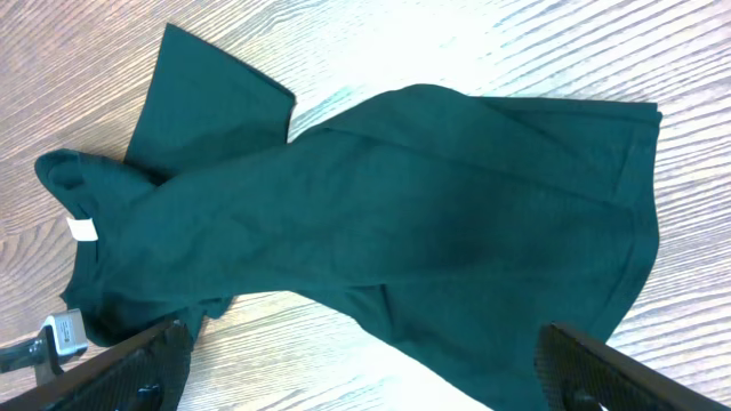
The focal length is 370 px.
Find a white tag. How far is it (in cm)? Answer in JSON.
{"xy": [82, 226], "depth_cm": 42.7}
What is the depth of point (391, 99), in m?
0.344
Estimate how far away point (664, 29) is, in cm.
29.4
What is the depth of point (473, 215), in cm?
34.3
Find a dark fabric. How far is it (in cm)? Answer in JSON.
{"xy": [448, 212], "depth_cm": 34.7}
